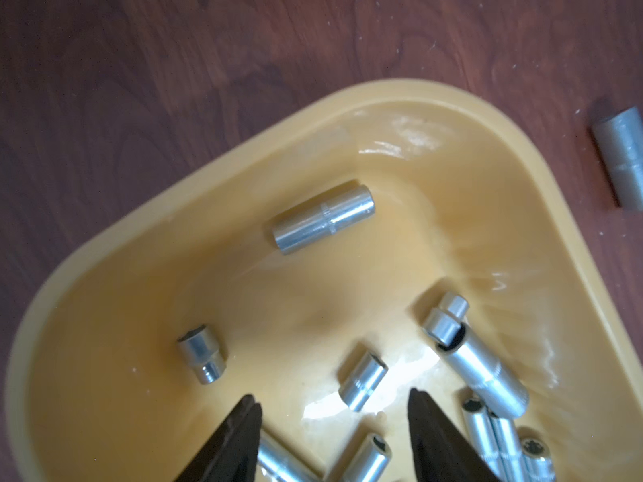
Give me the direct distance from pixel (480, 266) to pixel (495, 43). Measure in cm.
About 11.0 cm
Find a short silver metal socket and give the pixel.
(364, 380)
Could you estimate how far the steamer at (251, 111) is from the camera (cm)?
This photo doesn't show any steamer.
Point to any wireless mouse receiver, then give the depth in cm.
The camera can't see the wireless mouse receiver from here.
